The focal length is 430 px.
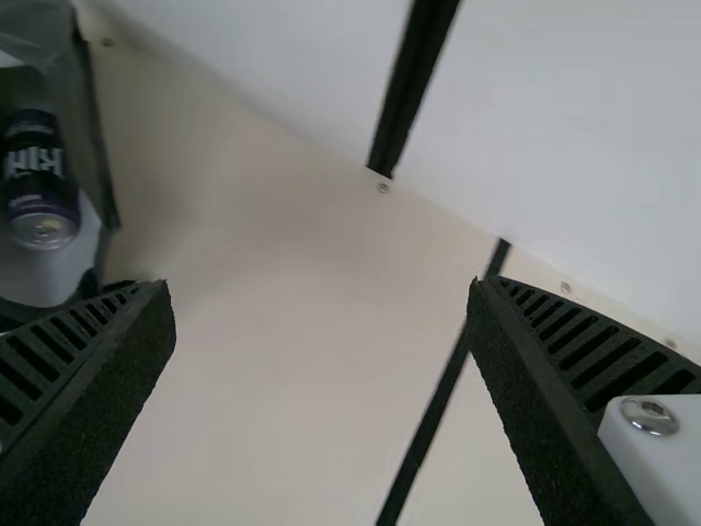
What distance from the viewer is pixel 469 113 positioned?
0.427 m

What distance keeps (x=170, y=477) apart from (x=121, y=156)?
1.199ft

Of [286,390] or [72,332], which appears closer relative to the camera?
[72,332]

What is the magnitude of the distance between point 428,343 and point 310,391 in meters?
0.138

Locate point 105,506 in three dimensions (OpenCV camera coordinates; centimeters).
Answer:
(-21.0, 20.9, 36.3)

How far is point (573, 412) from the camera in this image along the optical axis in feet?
0.223

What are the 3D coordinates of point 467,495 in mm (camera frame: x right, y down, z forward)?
(111, 224, 410)

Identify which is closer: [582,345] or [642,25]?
[582,345]

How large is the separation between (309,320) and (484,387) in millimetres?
200

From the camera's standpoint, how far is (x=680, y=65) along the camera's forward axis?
1.014 ft

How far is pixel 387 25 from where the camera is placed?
0.396 meters

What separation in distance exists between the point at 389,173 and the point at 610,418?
510 millimetres

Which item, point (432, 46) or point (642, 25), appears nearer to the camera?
point (642, 25)

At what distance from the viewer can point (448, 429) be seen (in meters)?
0.434

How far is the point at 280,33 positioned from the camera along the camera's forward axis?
0.461 meters

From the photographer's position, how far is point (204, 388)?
416mm

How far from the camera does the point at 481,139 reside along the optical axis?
444 mm

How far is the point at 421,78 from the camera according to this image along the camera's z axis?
421 millimetres

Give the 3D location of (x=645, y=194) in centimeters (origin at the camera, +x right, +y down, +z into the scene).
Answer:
(27.7, -6.4, 40.1)

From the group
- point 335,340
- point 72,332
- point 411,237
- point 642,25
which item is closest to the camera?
point 72,332

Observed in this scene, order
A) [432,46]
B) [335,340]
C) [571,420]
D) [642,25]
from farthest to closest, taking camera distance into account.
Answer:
[335,340]
[432,46]
[642,25]
[571,420]

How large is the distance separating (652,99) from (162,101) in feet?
1.771
